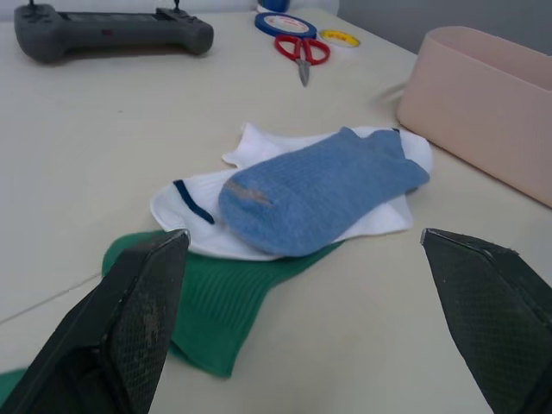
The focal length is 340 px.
- Looking at this photo, what's the depth of the white sock at 203,204 in centimeters? Round it.
- 25cm
- Is the dark green sock at 229,302 farther from the camera than the spot at 264,128, or is it the other way around?
- The spot at 264,128
- Depth reading at the spot at 16,294 in centimeters? Round it.
- 18cm
- Which sits closer to the camera, the spot at 329,90 or the light blue sock at 315,190, in this frame?
- The light blue sock at 315,190
- Straight-line distance, the light blue sock at 315,190 to the white sock at 203,204 in centimeters? Round it.
- 9cm
- From this vantage point, how far off is the spot at 258,143 in centimeters? Round it.
- 32cm
